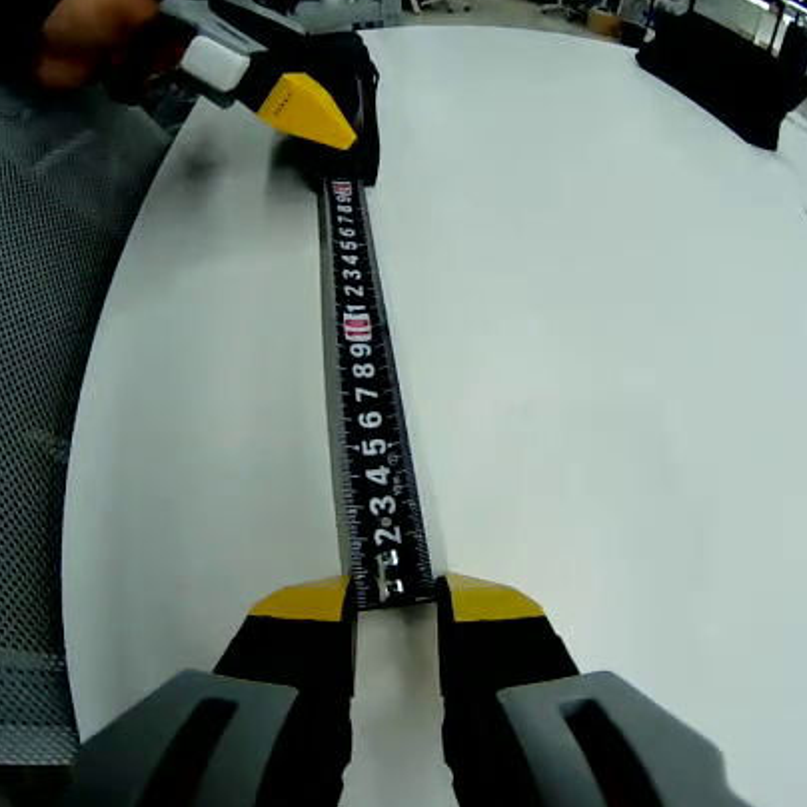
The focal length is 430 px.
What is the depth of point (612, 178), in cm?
22.9
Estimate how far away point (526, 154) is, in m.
0.24
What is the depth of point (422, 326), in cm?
17.5
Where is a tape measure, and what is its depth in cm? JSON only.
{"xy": [378, 506], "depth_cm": 12.8}
